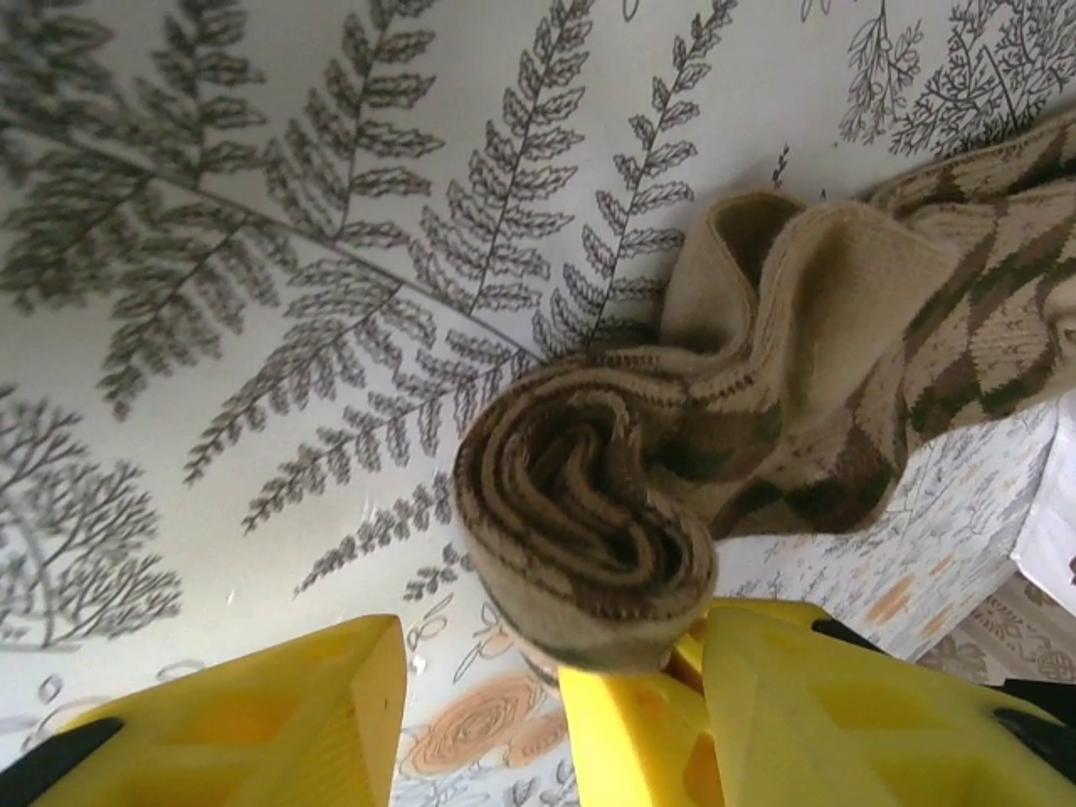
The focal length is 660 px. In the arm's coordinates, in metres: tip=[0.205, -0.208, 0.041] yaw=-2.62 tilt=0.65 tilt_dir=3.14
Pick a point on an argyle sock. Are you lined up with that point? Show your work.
Argyle sock: at (580, 522)
Spot straight below the gripper: (458, 507)
Offset right in the picture ≈ 0.008 m
Offset up in the picture ≈ 0.017 m (as if seen from straight overhead; perspective puts the point's pixel below the landing spot)
Picture right, in the arm's axes = (cos(yaw), sin(yaw)) = (cos(-2.62), sin(-2.62)) = (-0.867, -0.498)
Picture up, in the arm's axes = (-sin(yaw), cos(yaw)) = (0.498, -0.867)
Move = offset right × picture right + offset up × picture up = 0.008 × (-0.867, -0.498) + 0.017 × (0.498, -0.867) = (0.002, -0.019) m
Goal = tip + move = (0.205, -0.208) + (0.002, -0.019) = (0.207, -0.227) m
Length of the move = √(0.002² + (-0.019)²) = 0.019 m
Lined up (within 0.02 m)? 0.019 < 0.02, so yes
